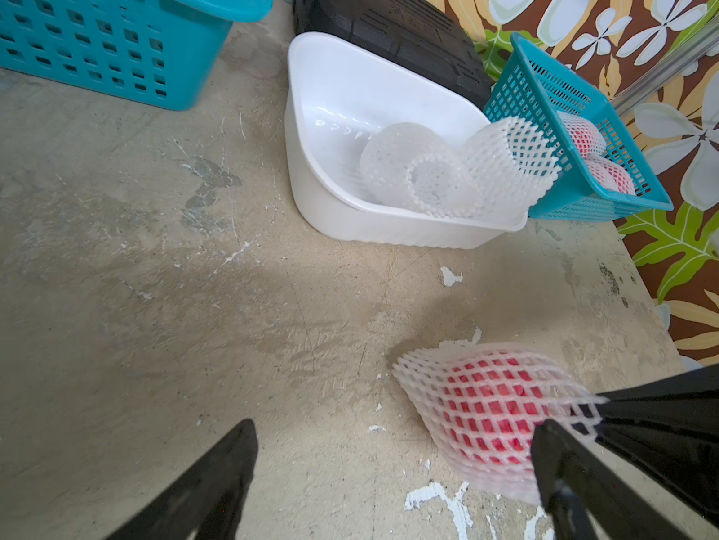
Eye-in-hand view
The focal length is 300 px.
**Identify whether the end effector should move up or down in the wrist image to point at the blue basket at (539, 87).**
Up.

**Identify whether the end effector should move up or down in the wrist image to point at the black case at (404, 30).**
Up.

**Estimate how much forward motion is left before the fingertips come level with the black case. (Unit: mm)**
338 millimeters.

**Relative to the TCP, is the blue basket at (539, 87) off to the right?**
Yes.

